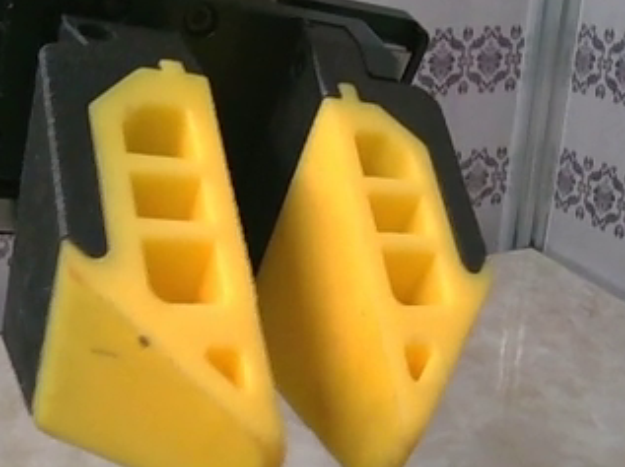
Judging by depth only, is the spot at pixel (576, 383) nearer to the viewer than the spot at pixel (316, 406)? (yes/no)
no
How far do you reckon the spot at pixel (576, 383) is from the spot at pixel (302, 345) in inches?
21.4
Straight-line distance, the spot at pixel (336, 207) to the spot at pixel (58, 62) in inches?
1.9
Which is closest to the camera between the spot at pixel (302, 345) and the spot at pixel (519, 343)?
spot at pixel (302, 345)
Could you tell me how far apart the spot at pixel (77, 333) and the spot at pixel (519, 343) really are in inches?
24.5
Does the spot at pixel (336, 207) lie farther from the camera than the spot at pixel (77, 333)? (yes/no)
yes
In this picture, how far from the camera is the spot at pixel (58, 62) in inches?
4.5
